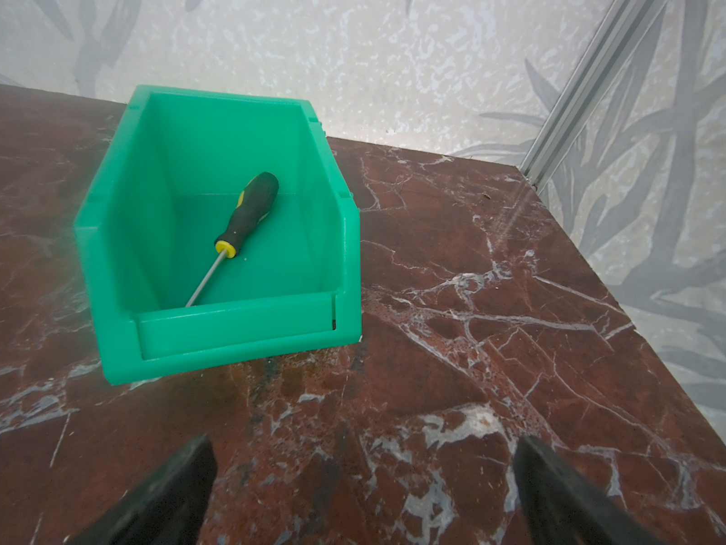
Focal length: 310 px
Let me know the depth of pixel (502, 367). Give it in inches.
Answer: Roughly 8.4 in.
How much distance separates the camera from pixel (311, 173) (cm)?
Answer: Around 22.0 cm.
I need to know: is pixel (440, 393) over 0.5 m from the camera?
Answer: No.
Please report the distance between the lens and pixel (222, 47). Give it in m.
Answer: About 0.354 m.
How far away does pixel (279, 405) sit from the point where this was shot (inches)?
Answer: About 6.6 in from the camera.
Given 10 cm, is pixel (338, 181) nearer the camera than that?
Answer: No.
